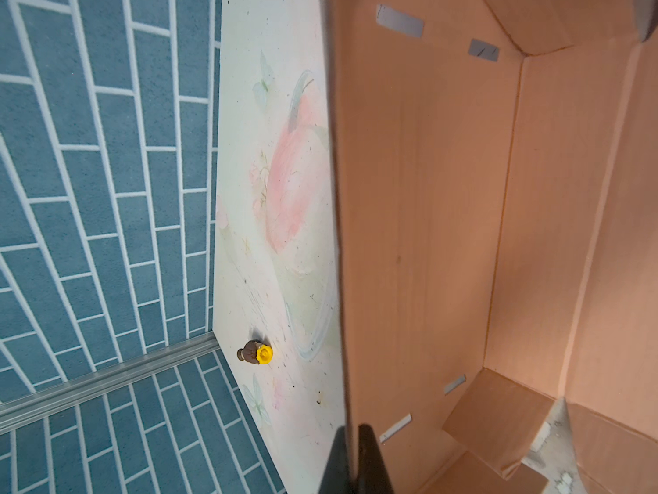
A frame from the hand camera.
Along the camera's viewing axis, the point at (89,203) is 420 mm out.
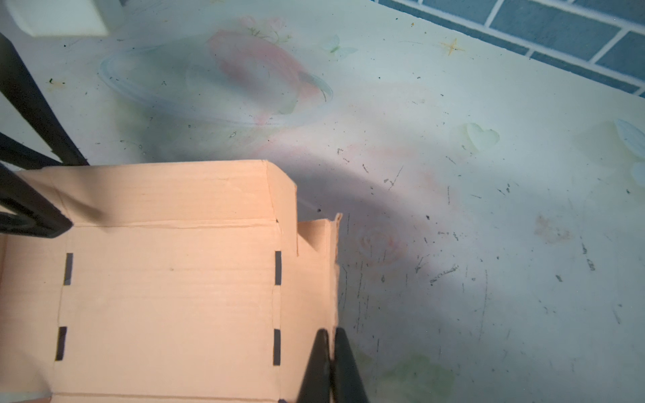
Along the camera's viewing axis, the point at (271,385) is 144 mm out.
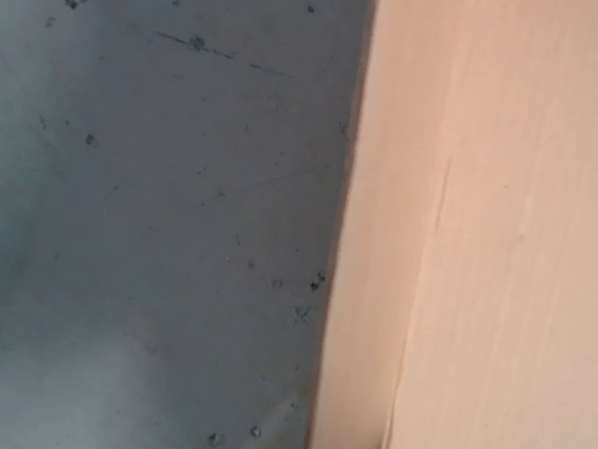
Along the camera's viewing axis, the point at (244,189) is 124 mm out.
